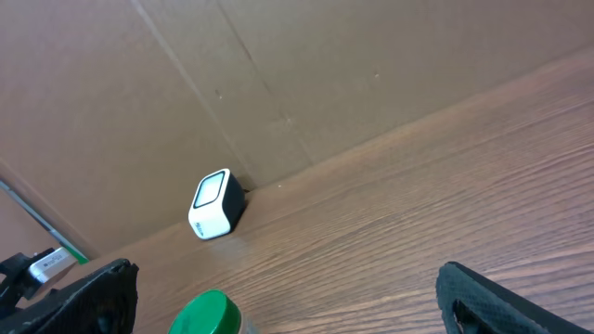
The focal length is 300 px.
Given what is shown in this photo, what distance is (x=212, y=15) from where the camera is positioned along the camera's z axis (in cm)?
54.5

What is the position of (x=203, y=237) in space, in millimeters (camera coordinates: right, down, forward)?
(-183, 145, 606)

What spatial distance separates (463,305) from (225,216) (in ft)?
1.72

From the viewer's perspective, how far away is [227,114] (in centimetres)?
63.7

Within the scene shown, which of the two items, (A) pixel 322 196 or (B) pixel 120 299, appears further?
(A) pixel 322 196

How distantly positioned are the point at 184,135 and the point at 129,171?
7.88 inches

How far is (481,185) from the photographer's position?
1.169ft

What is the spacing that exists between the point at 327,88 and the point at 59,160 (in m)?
0.71

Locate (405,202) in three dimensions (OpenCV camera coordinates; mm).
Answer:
(147, 49, 400)

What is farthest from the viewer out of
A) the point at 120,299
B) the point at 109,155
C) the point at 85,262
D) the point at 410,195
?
the point at 85,262

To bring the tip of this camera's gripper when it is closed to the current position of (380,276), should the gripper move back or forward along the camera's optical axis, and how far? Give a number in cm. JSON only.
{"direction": "forward", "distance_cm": 22.7}

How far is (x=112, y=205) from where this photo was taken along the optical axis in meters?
0.83

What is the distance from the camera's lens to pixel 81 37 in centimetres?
60.1

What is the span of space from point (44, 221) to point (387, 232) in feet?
3.40

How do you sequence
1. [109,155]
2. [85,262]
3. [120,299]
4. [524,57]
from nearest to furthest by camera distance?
[120,299], [524,57], [109,155], [85,262]

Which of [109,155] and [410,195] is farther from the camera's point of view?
[109,155]

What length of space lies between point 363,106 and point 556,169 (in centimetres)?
32.8

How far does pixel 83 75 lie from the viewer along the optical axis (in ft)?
2.11

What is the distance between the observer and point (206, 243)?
60.3 centimetres

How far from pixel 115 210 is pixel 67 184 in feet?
0.47

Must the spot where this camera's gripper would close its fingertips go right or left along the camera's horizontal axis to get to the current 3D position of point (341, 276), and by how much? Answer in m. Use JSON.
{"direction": "right", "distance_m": 0.054}

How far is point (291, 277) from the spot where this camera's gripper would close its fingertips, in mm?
315

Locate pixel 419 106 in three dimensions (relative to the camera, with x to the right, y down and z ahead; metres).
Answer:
(0.238, -0.114, 0.573)

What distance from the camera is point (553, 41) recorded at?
0.49 meters

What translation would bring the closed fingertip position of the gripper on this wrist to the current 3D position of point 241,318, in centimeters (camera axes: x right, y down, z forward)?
(-5.0, 11.1, 19.1)

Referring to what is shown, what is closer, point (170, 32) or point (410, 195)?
point (410, 195)

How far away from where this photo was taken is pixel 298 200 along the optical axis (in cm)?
55.8
